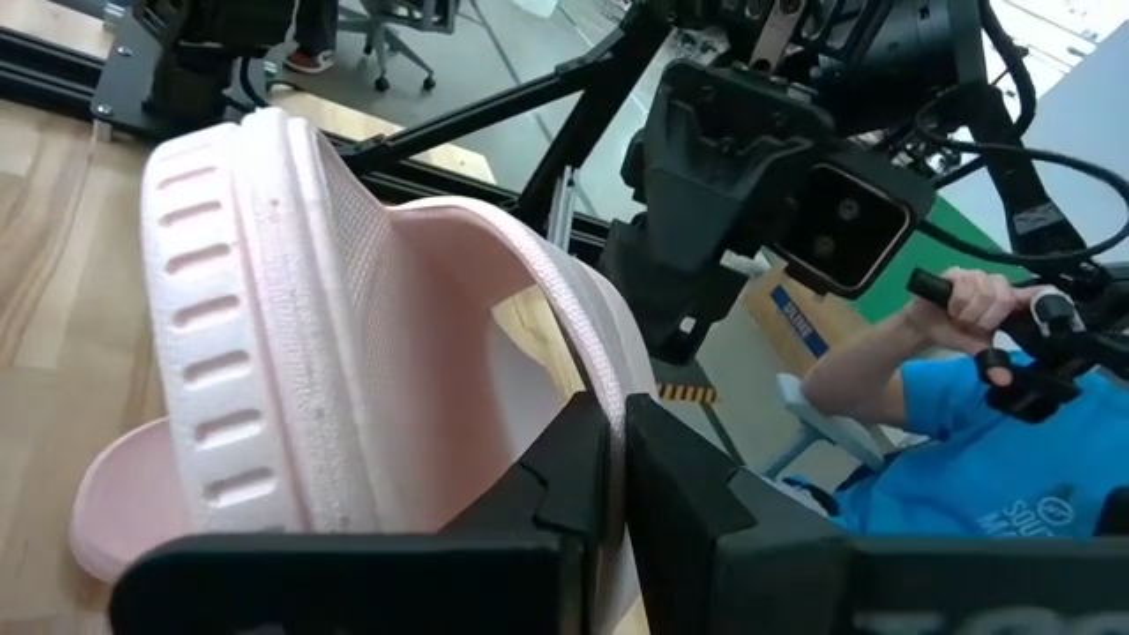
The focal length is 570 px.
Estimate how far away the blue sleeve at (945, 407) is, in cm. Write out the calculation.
True span ≈ 12.2 cm
Edge pixels: (942, 360), (947, 435)
Span in the image = √((947 - 942)² + (435 - 360)²) = 75 px
Distance from the camera = focal length × true span / span in the image = 570 × 12.2 / 75 = 92.7 cm
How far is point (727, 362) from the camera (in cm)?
293.8
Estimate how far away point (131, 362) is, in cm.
35.2
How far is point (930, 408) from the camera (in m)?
0.912
